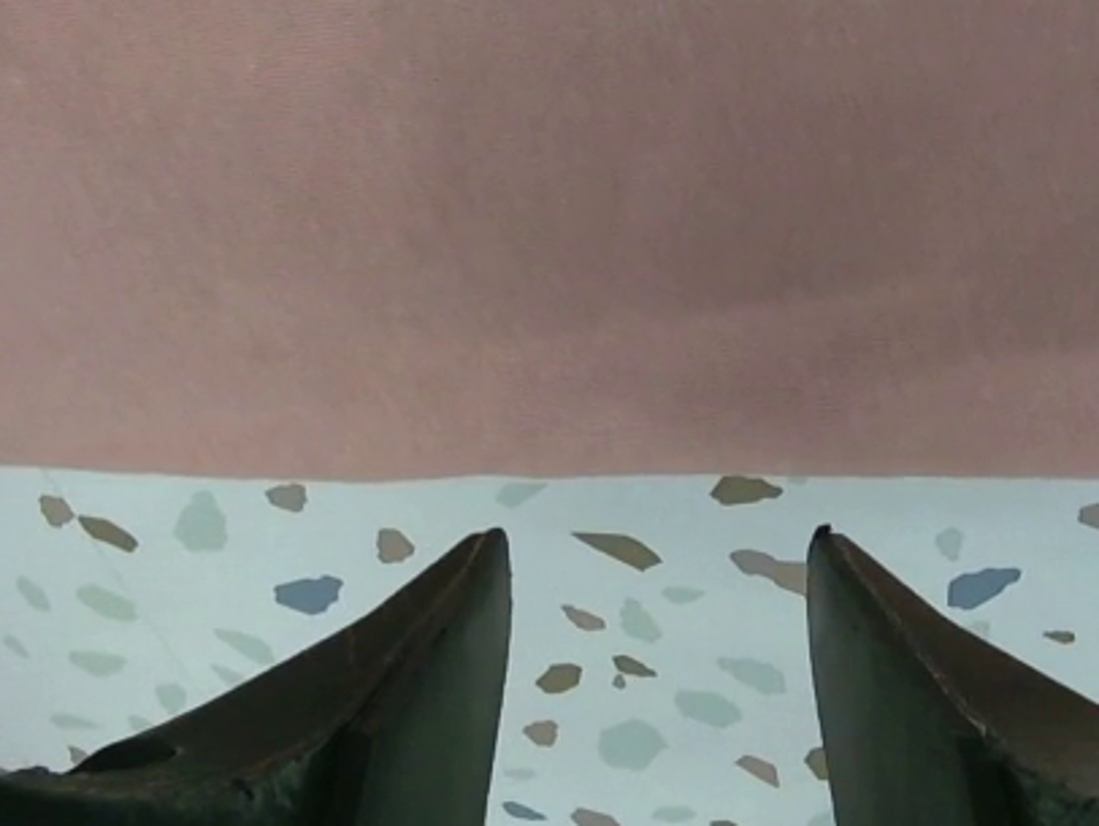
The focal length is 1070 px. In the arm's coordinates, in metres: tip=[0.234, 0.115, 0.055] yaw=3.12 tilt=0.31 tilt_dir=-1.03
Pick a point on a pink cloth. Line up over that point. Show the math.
Pink cloth: at (339, 120)
Going straight down, the gripper lands at: (705, 371)
Error right in the image ≈ -0.060 m
Error up in the image ≈ 0.043 m
Image right, in the arm's axes = (cos(yaw), sin(yaw)) = (cos(3.12), sin(3.12)) = (-1.000, 0.022)
Image up, in the arm's axes = (-sin(yaw), cos(yaw)) = (-0.022, -1.000)
Move = error right × image right + error up × image up = -0.060 × (-1.000, 0.022) + 0.043 × (-0.022, -1.000) = (0.059, -0.044) m
New position = tip + move = (0.234, 0.115) + (0.059, -0.044) = (0.293, 0.071) m
Distance to move = √(0.059² + (-0.044)²) = 0.074 m
Lined up before moving (within 0.02 m)? 0.074 ≥ 0.02, so no
